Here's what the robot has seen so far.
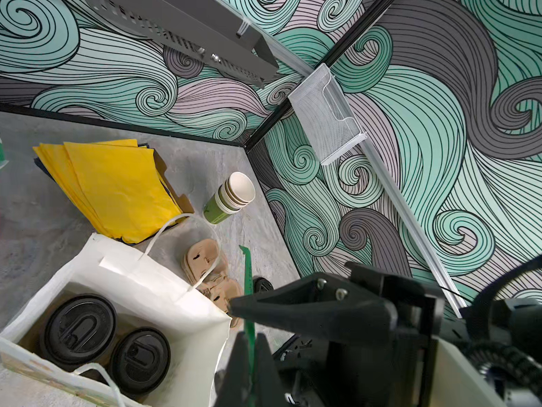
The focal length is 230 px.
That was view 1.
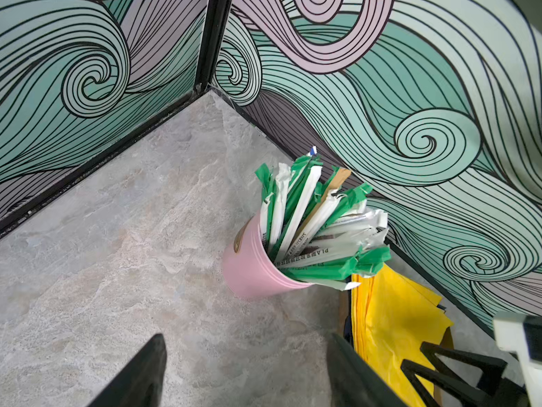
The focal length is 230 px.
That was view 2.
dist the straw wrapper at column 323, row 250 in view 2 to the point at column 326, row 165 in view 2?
Estimated: 32.3 cm.

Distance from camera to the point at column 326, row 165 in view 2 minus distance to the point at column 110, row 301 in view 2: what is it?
by 27.7 cm

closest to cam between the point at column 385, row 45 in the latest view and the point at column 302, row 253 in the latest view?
The closer one is the point at column 302, row 253 in the latest view.

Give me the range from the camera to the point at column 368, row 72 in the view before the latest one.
80.1 cm.

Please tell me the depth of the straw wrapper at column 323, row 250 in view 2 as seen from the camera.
Depth: 27.9 cm.

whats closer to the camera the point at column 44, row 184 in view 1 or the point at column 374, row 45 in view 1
Pretty sure it's the point at column 44, row 184 in view 1.

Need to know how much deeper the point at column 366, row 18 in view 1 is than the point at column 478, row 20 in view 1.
12.5 cm.

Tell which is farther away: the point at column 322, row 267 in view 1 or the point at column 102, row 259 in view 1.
I think the point at column 322, row 267 in view 1.

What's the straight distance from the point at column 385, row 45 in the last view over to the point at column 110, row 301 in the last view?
Roughly 53.2 cm.

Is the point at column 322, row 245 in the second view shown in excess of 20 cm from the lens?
yes

